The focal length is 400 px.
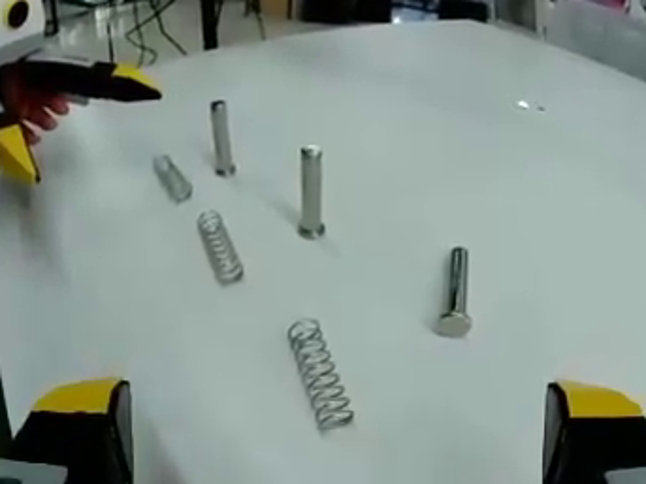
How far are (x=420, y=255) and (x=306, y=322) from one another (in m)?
0.084

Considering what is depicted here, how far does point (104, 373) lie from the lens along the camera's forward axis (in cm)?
16.8

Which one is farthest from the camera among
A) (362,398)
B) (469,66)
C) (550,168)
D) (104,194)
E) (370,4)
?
(370,4)

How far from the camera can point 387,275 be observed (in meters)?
0.223

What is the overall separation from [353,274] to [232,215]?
0.315 feet

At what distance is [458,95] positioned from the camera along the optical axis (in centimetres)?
47.3

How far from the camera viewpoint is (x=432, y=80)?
1.692 feet

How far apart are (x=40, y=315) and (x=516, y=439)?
10.17 inches

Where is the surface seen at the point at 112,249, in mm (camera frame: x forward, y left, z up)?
(238, 139, -7)

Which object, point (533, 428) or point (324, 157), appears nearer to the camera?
point (533, 428)

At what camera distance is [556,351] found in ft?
0.581

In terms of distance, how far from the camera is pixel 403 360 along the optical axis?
17.9cm

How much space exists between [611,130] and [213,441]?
0.567m

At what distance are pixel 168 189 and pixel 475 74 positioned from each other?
1.654 ft

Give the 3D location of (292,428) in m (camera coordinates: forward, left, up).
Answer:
(0.154, 0.012, -0.078)

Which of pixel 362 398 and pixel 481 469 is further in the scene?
pixel 362 398

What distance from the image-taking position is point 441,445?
14.6 cm

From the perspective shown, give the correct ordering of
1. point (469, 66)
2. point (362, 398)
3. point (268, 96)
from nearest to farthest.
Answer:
point (362, 398) → point (268, 96) → point (469, 66)

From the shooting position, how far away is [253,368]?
0.177 meters

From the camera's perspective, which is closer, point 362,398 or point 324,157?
point 362,398

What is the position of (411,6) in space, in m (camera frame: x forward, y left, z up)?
(4.243, -1.102, 2.894)

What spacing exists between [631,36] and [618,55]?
0.073 metres

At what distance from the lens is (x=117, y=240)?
245 millimetres
